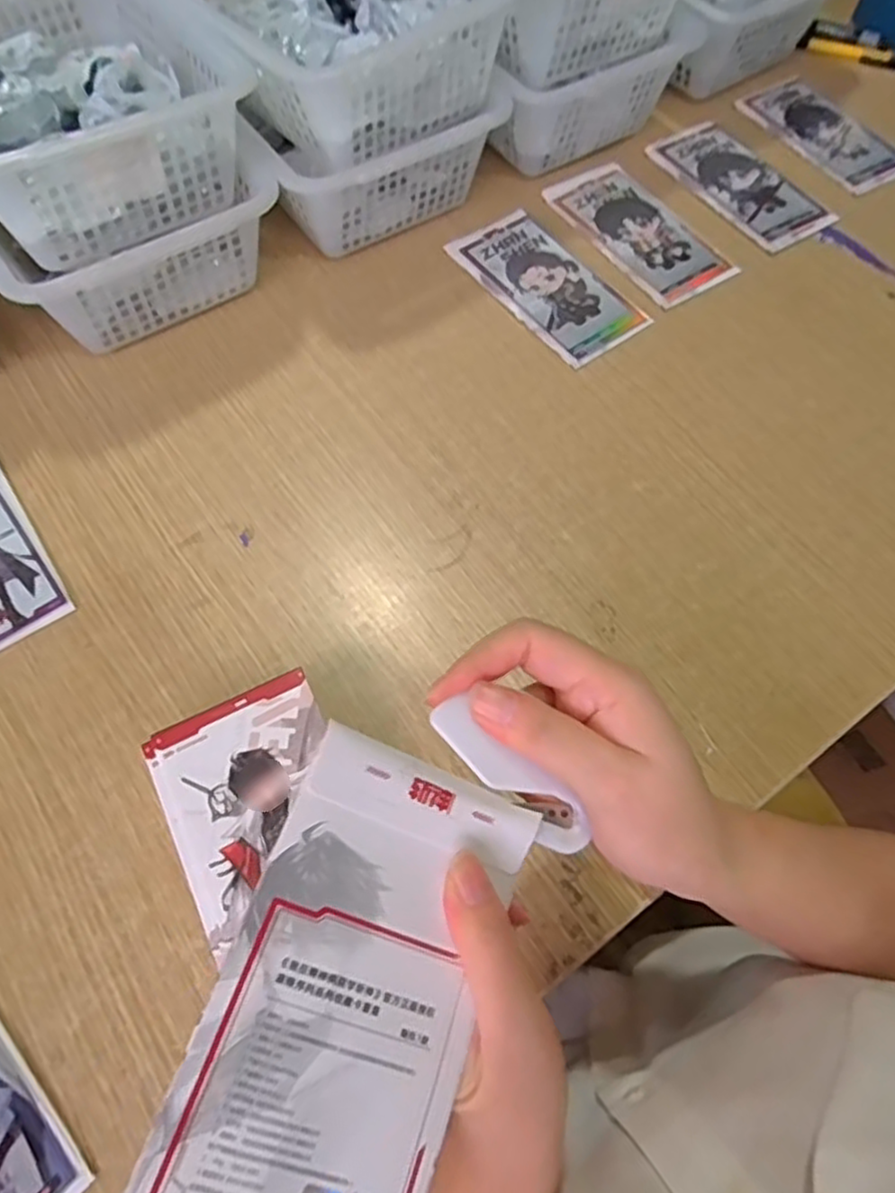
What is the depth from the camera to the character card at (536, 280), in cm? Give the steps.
Edges: (481, 229), (614, 348)
Physical size parallel to the image plane ≈ 14.3 cm
Size in the image = sqrt((614 - 481)^2 + (348 - 229)^2) = 178 px
Focal length ≈ 690 px
Distance from the camera = focal length * physical size / size in the image = 690 * 14.3 / 178 = 55.4 cm
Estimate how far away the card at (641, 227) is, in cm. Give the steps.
Edges: (571, 177), (703, 291)
Physical size parallel to the image plane ≈ 14.8 cm
Size in the image = sqrt((703 - 571)^2 + (291 - 177)^2) = 174 px
Distance from the camera = focal length * physical size / size in the image = 690 * 14.8 / 174 = 58.7 cm
